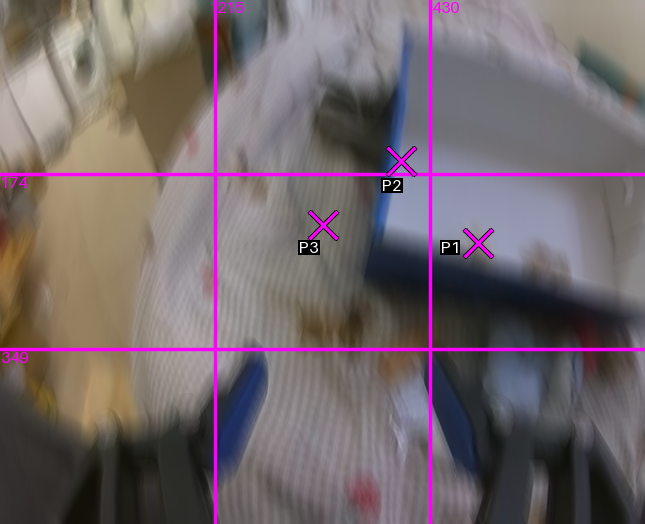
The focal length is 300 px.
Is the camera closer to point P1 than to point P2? Yes
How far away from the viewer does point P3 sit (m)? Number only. 0.310
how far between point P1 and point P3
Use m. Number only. 0.154
